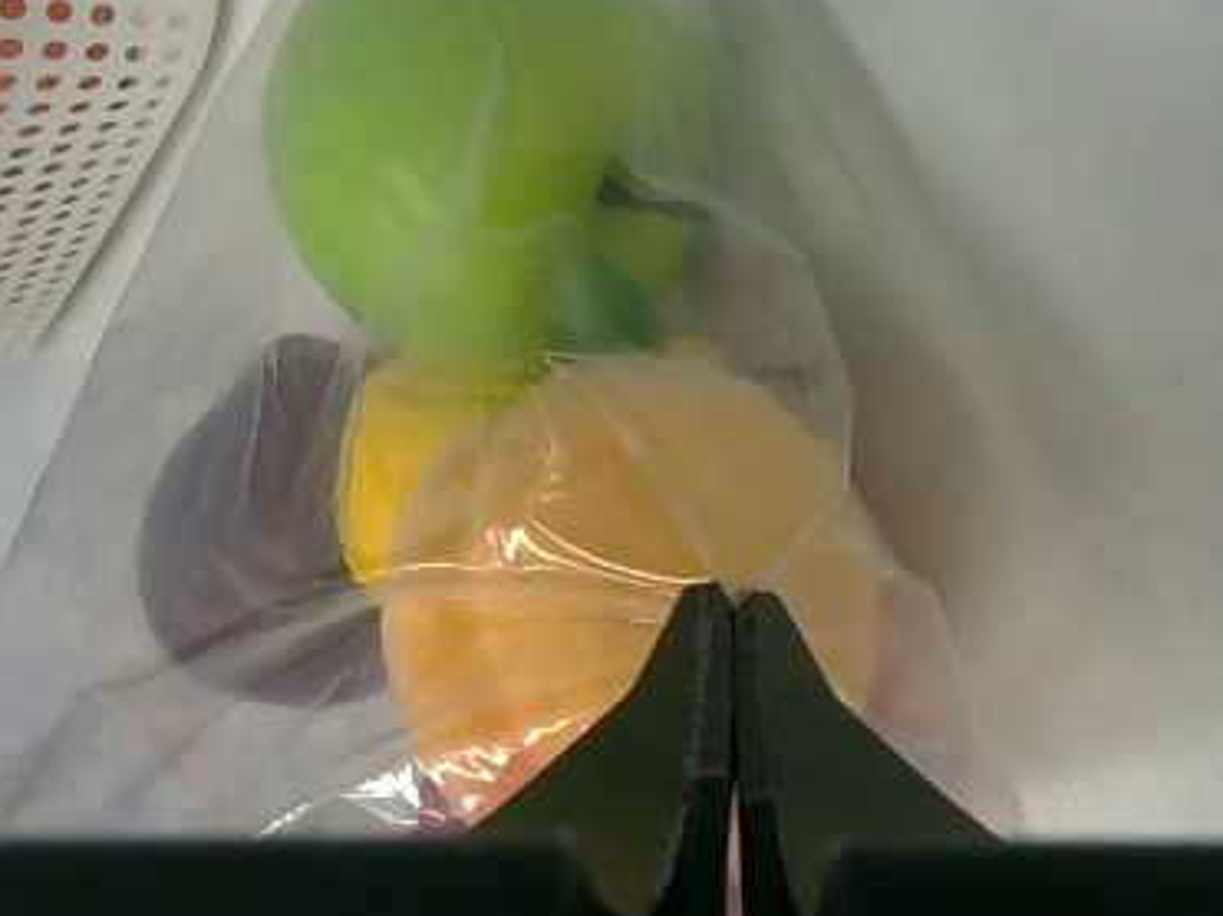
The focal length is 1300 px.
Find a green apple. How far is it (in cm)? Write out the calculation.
Location: (476, 84)
Edge pixels: (268, 149), (693, 149)
Size in the image = 693 - 268 = 425 px
Physical size ~ 7.4 cm
Distance = focal length * physical size / size in the image = 1300 * 7.4 / 425 = 22.6 cm
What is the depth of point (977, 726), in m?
0.230
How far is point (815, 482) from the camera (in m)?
0.182
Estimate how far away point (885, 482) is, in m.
0.238
